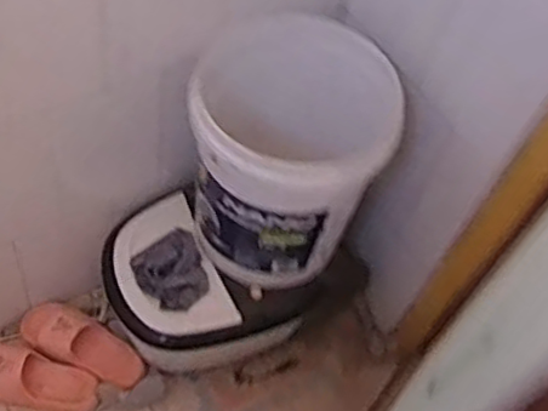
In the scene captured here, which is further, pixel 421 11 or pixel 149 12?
pixel 421 11

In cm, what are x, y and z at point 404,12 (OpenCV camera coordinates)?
(21.2, -31.7, 129.9)

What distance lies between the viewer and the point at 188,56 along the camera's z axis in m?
1.241

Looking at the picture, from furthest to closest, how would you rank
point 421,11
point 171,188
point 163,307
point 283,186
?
point 171,188
point 163,307
point 421,11
point 283,186

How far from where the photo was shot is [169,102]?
1325 millimetres

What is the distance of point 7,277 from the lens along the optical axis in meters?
1.506

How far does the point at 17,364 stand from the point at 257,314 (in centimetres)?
53.3

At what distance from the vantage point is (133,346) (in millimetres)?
1646

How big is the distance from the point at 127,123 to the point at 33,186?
0.209 m

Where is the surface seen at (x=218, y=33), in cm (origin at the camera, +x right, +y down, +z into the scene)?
(-9.1, -27.9, 123.6)

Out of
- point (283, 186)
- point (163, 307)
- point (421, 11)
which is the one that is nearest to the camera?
point (283, 186)

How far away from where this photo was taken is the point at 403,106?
1243 mm

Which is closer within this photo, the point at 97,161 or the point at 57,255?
the point at 97,161

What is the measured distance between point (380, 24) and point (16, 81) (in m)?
0.640

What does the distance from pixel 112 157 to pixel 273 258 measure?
359 mm

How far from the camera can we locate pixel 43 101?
1.165 m

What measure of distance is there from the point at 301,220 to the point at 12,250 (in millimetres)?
602

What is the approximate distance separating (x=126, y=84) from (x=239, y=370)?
740 mm

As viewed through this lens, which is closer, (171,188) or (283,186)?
(283,186)

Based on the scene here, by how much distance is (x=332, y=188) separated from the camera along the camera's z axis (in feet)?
3.788

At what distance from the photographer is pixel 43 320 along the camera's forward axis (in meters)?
1.609

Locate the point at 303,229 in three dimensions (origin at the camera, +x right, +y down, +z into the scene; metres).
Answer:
(0.047, 0.040, 1.243)

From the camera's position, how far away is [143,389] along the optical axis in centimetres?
159.0
